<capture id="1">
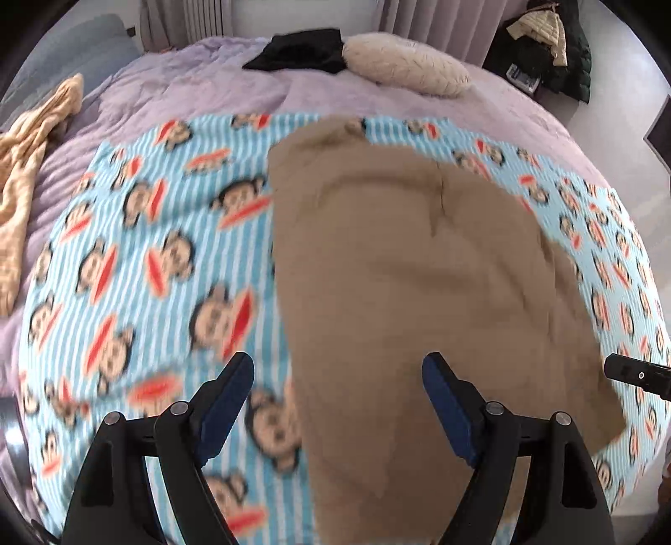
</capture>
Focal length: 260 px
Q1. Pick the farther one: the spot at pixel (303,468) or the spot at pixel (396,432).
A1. The spot at pixel (303,468).

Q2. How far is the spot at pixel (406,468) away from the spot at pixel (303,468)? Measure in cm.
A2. It's about 9.6 centimeters.

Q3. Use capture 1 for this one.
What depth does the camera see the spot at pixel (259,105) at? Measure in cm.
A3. 39.7 centimeters.

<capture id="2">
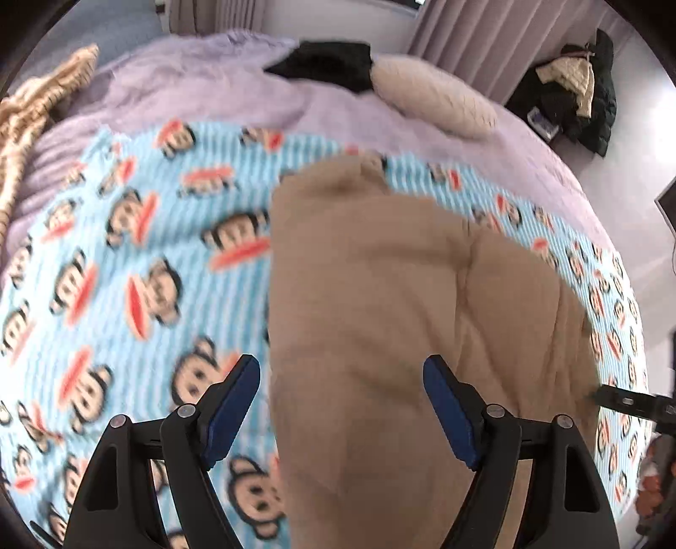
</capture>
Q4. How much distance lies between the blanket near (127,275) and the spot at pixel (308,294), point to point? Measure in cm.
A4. Estimated: 20.5 centimeters.

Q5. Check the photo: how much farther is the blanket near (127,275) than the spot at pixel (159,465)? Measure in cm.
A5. It's 6.5 centimeters farther away.

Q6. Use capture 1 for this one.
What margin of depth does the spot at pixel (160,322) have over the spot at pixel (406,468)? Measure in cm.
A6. Around 10.3 centimeters, I think.

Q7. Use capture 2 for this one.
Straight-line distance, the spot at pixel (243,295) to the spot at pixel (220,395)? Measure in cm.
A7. Looks like 16.2 centimeters.

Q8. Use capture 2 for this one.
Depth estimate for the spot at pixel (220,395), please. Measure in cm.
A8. Approximately 7.4 centimeters.

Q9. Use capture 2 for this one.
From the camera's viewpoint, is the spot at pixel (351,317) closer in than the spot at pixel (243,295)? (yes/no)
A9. Yes.

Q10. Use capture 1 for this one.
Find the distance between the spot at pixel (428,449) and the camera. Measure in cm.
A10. Close to 10.7 centimeters.

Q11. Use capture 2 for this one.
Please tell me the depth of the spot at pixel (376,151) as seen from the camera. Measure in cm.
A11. Estimated at 34.4 centimeters.

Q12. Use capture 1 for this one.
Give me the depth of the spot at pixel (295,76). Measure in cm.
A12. Roughly 48.3 centimeters.

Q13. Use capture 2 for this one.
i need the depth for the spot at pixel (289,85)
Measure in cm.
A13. Roughly 47.4 centimeters.

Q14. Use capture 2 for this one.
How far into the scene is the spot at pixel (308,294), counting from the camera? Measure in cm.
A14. About 16.6 centimeters.

